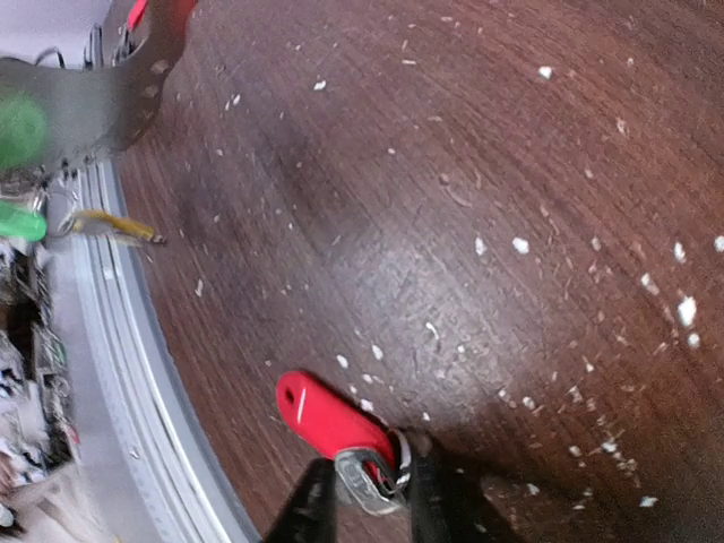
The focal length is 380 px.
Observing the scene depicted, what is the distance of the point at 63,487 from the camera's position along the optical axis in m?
0.572

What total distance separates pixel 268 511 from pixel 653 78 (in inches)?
7.64

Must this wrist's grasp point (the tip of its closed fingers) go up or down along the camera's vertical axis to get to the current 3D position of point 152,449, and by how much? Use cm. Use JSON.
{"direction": "down", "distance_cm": 6.7}

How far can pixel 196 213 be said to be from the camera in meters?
0.163

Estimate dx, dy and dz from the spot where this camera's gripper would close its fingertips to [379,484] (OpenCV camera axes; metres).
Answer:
(0.002, 0.007, 0.006)

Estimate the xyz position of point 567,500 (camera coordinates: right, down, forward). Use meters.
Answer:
(0.048, 0.055, 0.071)

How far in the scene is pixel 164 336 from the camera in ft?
0.613

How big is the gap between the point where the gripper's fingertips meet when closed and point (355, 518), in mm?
33

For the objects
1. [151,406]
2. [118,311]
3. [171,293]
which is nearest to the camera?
[171,293]

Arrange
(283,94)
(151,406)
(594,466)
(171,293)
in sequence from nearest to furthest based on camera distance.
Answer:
(594,466), (283,94), (171,293), (151,406)

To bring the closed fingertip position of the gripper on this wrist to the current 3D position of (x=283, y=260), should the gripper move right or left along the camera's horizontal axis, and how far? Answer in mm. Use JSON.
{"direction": "left", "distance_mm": 29}

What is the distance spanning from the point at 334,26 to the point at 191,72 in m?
0.106

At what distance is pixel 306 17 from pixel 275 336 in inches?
4.66

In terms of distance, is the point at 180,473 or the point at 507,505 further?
the point at 180,473

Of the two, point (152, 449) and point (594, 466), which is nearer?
point (594, 466)

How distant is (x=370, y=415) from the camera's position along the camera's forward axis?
0.346ft

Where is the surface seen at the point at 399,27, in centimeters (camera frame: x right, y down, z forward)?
(1.0, -7.1, 9.8)

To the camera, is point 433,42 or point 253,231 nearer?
point 433,42

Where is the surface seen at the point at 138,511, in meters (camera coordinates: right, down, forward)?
(-0.204, 0.218, 0.254)

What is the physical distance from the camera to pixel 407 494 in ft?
0.308

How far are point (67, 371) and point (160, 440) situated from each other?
0.346m

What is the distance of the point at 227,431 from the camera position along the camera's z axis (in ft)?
0.496

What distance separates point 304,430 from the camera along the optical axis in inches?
4.57

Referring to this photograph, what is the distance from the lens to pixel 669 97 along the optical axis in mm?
58

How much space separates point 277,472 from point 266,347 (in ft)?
0.166

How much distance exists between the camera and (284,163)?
126mm

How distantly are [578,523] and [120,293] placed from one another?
28.8 cm
